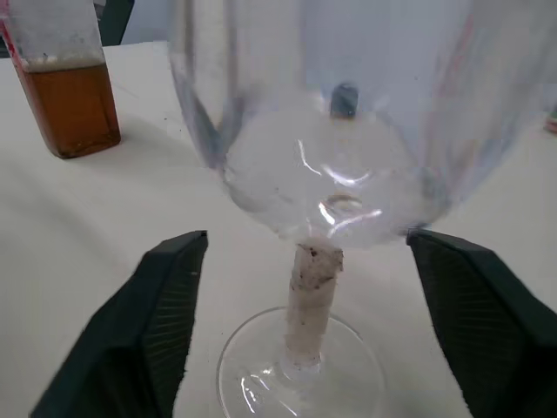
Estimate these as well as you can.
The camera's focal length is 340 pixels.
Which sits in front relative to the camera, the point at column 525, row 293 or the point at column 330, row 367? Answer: The point at column 525, row 293.
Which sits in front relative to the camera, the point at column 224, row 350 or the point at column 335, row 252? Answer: The point at column 335, row 252.
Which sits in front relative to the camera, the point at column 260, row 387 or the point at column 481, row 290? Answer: The point at column 481, row 290.
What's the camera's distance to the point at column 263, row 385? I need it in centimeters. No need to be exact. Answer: Roughly 14 cm.
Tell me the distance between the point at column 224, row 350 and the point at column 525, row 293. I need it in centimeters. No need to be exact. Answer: Roughly 12 cm.
